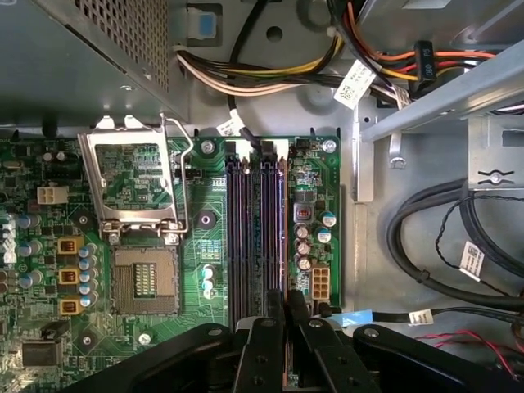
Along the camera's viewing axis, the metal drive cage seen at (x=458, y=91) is 3.7 inches out.
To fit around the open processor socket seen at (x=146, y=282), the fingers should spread 1.6 inches.
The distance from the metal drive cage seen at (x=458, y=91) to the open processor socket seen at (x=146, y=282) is 7.2 inches.
